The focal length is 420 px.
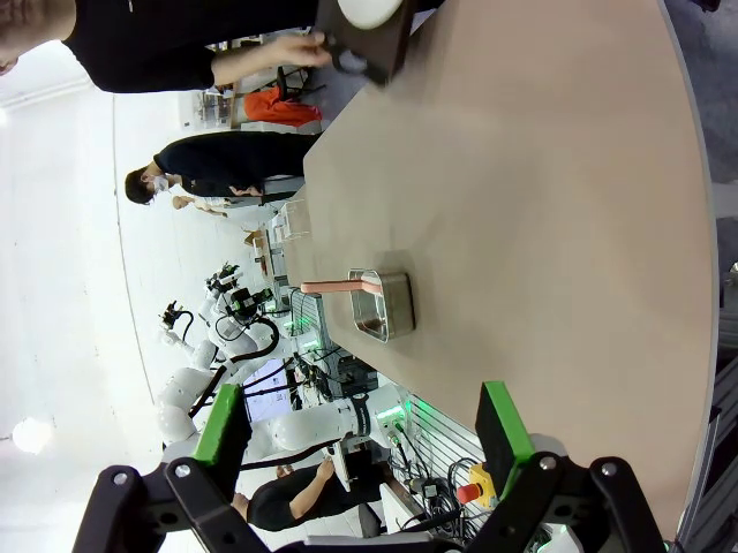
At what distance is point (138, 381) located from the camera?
4.235 meters

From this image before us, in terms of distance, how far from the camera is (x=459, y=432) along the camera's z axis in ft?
3.036

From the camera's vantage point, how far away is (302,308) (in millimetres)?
2828

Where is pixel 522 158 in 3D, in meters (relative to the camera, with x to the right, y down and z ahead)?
(0.161, -0.132, 0.407)

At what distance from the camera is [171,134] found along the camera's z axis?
179.49 inches

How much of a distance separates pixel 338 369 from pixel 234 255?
3.198m

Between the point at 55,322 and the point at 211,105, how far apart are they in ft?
10.566

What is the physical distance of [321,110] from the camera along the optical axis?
12.778 feet

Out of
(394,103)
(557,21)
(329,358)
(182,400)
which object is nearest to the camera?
(557,21)

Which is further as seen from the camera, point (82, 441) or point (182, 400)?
point (82, 441)

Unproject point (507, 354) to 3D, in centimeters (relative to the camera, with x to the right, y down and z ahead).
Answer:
(16.8, 8.6, 48.6)

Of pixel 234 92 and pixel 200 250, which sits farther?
pixel 200 250

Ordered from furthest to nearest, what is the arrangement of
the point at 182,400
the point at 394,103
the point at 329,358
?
the point at 329,358 → the point at 182,400 → the point at 394,103

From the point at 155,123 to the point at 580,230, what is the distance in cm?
539.6

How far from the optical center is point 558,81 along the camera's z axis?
334mm

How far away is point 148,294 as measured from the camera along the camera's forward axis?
439.1 centimetres

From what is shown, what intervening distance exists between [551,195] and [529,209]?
3.6cm

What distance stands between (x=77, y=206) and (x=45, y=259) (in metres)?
0.750

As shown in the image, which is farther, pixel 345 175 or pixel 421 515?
pixel 421 515

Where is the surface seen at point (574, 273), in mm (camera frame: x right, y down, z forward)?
(195, -9, 367)

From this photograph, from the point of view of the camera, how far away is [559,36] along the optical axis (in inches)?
12.36

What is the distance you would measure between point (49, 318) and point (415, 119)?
5056mm

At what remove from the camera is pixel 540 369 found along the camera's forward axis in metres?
0.434
